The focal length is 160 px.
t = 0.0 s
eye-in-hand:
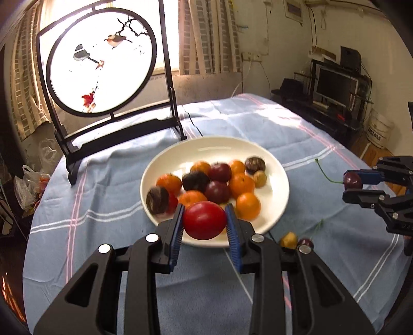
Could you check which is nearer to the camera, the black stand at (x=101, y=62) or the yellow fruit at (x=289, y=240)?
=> The yellow fruit
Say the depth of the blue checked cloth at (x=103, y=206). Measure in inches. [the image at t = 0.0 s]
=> 10.3 inches
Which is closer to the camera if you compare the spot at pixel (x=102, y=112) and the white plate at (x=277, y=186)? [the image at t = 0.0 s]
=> The white plate at (x=277, y=186)
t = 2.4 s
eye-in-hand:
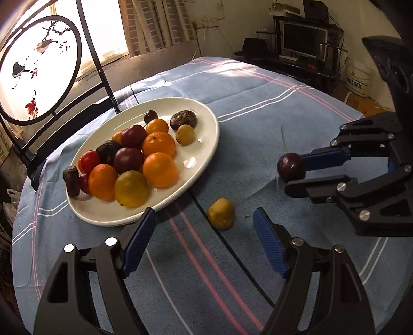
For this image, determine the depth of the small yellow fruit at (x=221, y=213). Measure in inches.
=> 5.2 inches
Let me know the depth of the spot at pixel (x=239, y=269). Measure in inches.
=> 4.6 inches
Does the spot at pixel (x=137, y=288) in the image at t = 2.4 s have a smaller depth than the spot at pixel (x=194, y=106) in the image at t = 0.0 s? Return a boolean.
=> True
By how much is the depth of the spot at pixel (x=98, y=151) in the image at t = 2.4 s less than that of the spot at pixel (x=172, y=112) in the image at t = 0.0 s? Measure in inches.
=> 9.0 inches
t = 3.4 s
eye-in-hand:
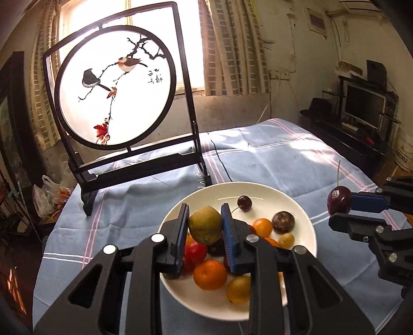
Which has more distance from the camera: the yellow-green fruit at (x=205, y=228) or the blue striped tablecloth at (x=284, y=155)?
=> The blue striped tablecloth
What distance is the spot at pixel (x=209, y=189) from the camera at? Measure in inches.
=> 12.5 inches
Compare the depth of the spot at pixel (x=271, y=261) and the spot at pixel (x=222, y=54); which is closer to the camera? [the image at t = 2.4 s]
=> The spot at pixel (x=271, y=261)
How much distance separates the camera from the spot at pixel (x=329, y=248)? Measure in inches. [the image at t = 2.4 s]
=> 4.1 inches
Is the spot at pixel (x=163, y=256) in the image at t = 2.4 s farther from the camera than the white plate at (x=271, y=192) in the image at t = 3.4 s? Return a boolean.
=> False
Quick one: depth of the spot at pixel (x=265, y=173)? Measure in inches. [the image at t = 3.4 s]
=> 15.3 inches
